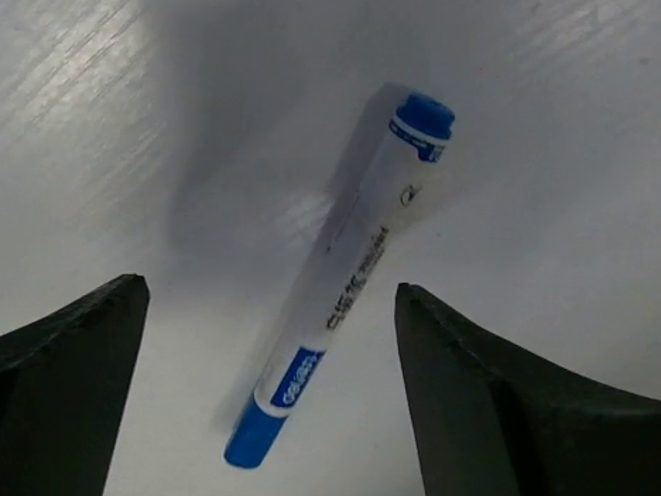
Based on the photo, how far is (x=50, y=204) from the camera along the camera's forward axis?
6.02 inches

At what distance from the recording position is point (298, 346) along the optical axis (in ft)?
0.566

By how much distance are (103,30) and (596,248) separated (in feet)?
0.497

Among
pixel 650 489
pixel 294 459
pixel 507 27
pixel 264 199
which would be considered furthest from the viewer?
pixel 294 459

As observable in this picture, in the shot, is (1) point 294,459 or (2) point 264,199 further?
(1) point 294,459

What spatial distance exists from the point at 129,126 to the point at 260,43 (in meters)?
0.041

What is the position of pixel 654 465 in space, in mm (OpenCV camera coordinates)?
(28, 19, 51)

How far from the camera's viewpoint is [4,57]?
0.130 m

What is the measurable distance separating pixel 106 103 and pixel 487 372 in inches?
4.39

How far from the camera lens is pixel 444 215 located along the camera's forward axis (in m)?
0.163

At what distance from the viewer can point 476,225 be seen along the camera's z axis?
0.166 m

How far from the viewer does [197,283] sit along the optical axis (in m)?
0.171

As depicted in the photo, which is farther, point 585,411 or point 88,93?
point 88,93

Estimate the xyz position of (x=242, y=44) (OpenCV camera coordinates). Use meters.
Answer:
(-0.022, -0.050, 0.133)

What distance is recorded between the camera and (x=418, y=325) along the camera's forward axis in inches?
5.00

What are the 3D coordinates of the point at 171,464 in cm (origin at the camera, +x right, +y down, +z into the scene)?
(-6.3, 8.6, 21.8)

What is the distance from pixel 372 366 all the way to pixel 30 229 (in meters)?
0.119

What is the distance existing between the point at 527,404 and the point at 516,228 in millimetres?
103

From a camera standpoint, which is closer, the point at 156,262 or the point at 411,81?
the point at 411,81

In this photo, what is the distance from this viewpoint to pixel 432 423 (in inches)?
4.53

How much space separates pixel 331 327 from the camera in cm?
16.7

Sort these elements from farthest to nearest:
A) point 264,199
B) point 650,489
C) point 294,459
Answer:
point 294,459 → point 264,199 → point 650,489

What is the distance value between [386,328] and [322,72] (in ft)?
0.286
